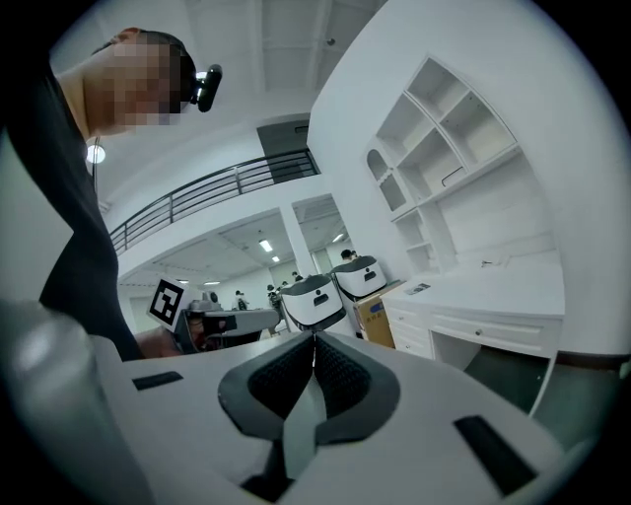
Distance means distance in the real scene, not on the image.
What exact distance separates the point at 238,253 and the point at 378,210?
3902mm

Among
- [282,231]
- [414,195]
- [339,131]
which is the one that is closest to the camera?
[414,195]

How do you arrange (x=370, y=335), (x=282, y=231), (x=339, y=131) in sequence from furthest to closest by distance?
(x=282, y=231), (x=339, y=131), (x=370, y=335)

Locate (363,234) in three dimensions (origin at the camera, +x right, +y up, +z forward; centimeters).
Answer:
(69.3, 29.3, 204.3)

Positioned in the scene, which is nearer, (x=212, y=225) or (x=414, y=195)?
(x=414, y=195)

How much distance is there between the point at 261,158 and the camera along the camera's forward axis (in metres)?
2.86

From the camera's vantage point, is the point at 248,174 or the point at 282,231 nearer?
the point at 248,174

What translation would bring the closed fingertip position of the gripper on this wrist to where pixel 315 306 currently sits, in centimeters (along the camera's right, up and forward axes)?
(2.1, -42.8, 124.3)

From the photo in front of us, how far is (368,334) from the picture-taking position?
4.068 ft

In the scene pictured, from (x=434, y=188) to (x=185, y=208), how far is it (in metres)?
3.97

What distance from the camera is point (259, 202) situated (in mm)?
2447

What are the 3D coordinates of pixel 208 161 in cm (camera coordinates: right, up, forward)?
(-253.6, 224.5, 277.0)

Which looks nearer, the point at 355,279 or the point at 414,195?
the point at 414,195

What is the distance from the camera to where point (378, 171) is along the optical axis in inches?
44.38

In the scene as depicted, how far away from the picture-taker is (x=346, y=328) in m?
1.42

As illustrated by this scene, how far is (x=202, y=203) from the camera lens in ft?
8.39

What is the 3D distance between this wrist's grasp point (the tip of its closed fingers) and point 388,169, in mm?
1237

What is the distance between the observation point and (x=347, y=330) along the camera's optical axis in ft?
4.66

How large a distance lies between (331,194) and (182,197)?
319.5 centimetres

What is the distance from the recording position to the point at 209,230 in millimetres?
2293

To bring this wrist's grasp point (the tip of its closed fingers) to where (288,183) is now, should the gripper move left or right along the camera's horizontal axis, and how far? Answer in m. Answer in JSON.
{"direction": "left", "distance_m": 0.470}

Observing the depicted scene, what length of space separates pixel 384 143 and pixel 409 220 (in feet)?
2.19

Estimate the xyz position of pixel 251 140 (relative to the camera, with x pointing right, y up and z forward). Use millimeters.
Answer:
(-1573, 2880, 3041)

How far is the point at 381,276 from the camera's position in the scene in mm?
1686

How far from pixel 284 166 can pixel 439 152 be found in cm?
294.8

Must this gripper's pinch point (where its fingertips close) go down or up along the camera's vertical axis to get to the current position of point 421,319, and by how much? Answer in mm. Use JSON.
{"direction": "down", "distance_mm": 293}

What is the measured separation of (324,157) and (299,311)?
2.46 meters
